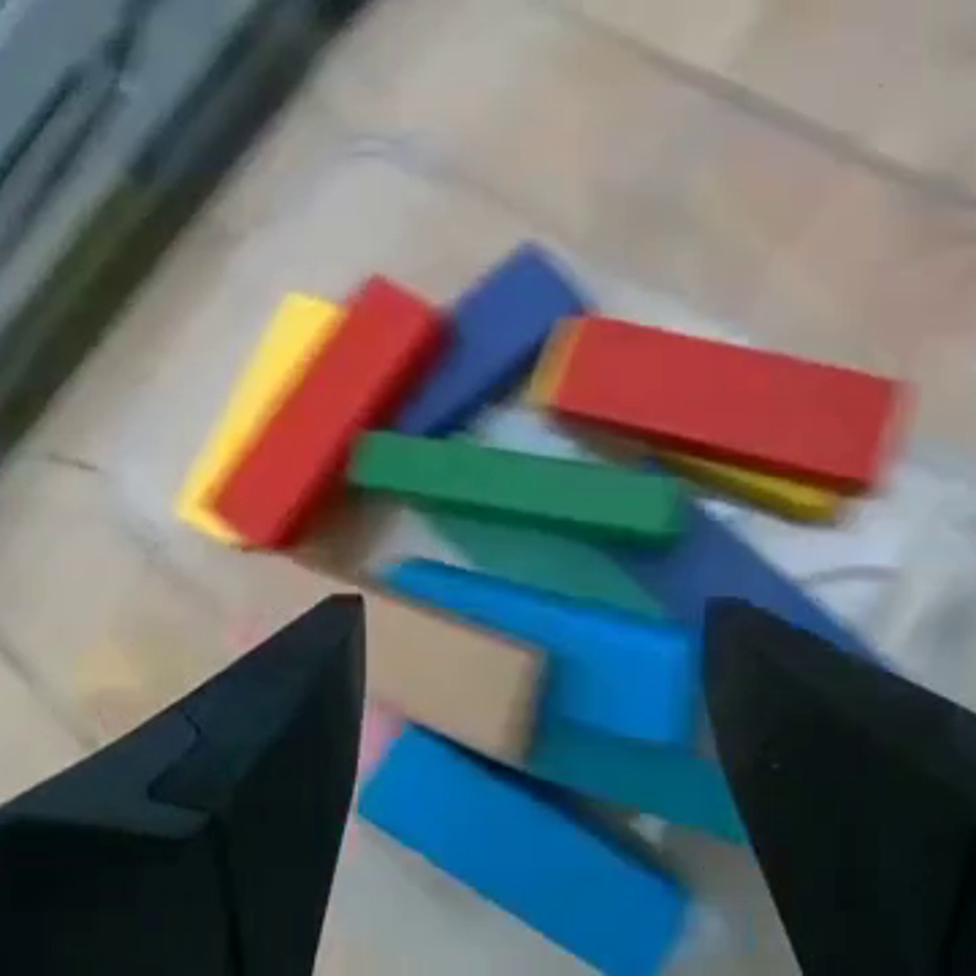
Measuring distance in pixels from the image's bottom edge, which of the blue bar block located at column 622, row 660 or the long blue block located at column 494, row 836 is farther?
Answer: the blue bar block
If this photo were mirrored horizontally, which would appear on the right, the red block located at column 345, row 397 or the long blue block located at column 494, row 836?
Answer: the red block
